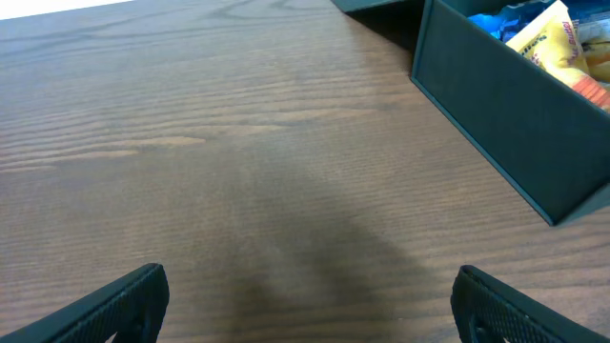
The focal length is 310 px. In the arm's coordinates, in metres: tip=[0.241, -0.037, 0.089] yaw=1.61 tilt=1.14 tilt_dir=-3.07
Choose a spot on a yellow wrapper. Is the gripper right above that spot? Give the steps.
Yellow wrapper: pixel (548, 38)
Where the gripper would land: below the image
Error right in the image ~ 0.190 m
Error up in the image ~ 0.202 m
Image right, in the arm's axes = (cos(yaw), sin(yaw)) = (cos(1.61), sin(1.61)) = (-0.039, 0.999)
Image up, in the arm's axes = (-sin(yaw), cos(yaw)) = (-0.999, -0.039)
Move = error right * image right + error up * image up = 0.190 * (-0.039, 0.999) + 0.202 * (-0.999, -0.039) = (-0.209, 0.182) m
New position = tip + move = (0.241, -0.037) + (-0.209, 0.182) = (0.032, 0.145) m
Length of the move = sqrt((-0.209)**2 + 0.182**2) = 0.277 m
Lined up (within 0.02 m)? 0.277 >= 0.02, so no
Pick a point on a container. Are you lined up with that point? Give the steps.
Container: pixel (496, 106)
Where the gripper would land: below the image
Error right in the image ~ 0.135 m
Error up in the image ~ 0.145 m
Image right, in the arm's axes = (cos(yaw), sin(yaw)) = (cos(1.61), sin(1.61)) = (-0.039, 0.999)
Image up, in the arm's axes = (-sin(yaw), cos(yaw)) = (-0.999, -0.039)
Move = error right * image right + error up * image up = 0.135 * (-0.039, 0.999) + 0.145 * (-0.999, -0.039) = (-0.150, 0.129) m
New position = tip + move = (0.241, -0.037) + (-0.150, 0.129) = (0.091, 0.092) m
Length of the move = sqrt((-0.150)**2 + 0.129**2) = 0.198 m
Lined up (within 0.02 m)? 0.198 >= 0.02, so no
